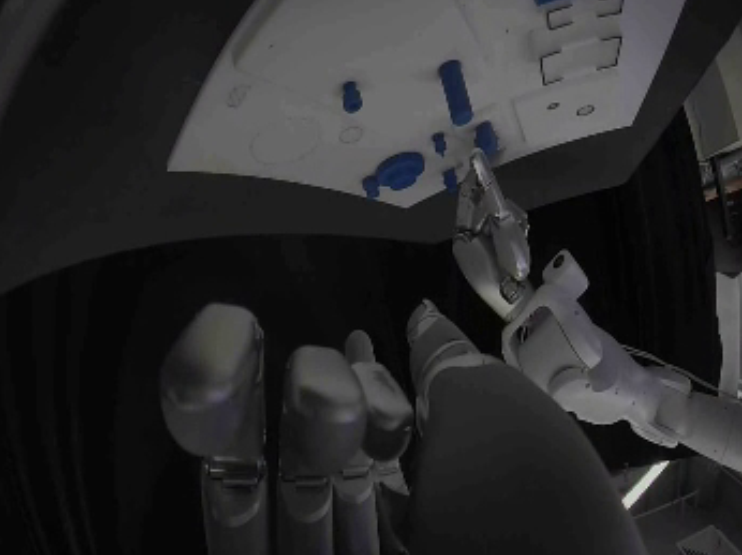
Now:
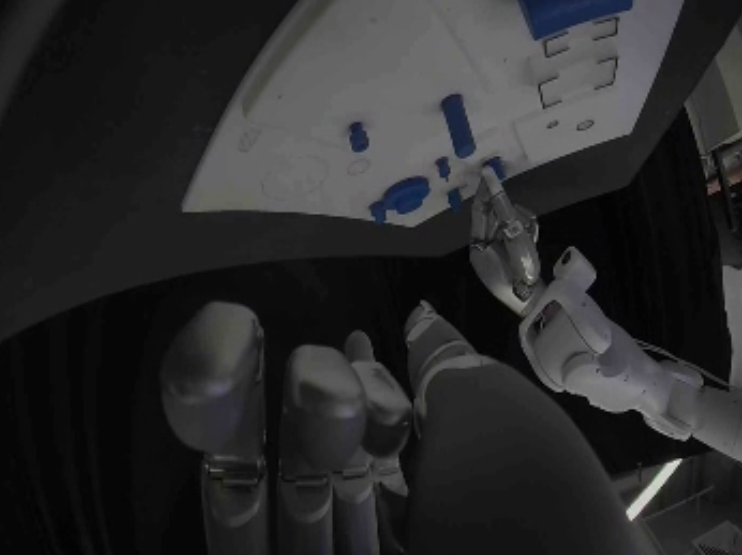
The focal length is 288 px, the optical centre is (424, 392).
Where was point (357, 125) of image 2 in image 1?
[350, 85]
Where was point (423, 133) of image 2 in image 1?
[419, 102]
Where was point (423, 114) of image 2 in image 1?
[420, 80]
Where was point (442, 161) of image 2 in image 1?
[439, 136]
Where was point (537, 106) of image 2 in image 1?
[537, 83]
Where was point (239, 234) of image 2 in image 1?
[226, 201]
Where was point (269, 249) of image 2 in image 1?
[257, 220]
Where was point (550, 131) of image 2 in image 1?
[549, 113]
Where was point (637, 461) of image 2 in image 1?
[625, 462]
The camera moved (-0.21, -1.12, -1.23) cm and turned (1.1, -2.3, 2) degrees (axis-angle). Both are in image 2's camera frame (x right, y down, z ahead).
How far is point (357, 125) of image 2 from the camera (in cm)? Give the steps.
Same point in image 1: (350, 85)
Lens distortion: too large to triangulate
Depth by eye ≈ 16.6 cm
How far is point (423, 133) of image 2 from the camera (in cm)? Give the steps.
Same point in image 1: (419, 102)
Lens distortion: too large to triangulate
Depth by eye ≈ 20.6 cm
